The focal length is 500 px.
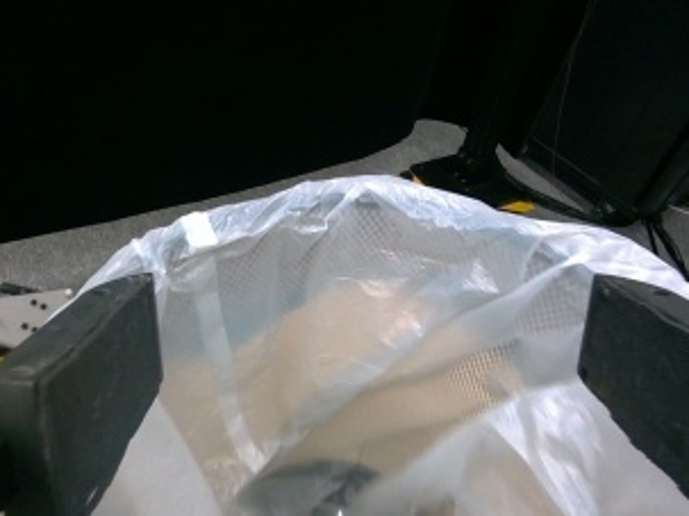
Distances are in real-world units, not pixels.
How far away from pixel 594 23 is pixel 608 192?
53.5 centimetres

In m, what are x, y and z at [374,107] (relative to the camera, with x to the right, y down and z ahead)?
(0.079, -0.410, 1.357)

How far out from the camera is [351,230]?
22.9cm

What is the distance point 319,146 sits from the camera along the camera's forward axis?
1.33m

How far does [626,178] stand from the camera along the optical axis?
1.62 meters

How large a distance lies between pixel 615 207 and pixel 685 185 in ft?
0.73

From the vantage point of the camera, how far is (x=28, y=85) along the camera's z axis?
83.3 cm

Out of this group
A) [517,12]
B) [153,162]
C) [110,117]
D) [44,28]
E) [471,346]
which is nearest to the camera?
[471,346]

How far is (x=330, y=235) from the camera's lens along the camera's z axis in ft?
0.75

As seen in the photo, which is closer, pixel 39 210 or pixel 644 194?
pixel 39 210

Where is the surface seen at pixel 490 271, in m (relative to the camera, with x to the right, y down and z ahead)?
(0.064, 0.006, 0.222)

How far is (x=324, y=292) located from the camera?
24.2 centimetres

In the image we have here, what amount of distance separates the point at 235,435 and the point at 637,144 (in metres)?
1.65

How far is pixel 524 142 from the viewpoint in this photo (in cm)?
181.6

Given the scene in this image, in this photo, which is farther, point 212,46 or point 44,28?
point 212,46

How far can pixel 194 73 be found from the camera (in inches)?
39.22

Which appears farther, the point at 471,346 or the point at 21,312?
the point at 21,312

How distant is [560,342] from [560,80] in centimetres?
164.4

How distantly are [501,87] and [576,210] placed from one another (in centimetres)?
50.5

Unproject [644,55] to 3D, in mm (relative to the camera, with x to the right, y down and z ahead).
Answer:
(838, -567, 1413)

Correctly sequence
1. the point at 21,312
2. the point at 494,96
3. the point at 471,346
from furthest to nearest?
the point at 494,96, the point at 21,312, the point at 471,346

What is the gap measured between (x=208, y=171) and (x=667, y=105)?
129.3 cm

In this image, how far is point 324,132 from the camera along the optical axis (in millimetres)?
1313
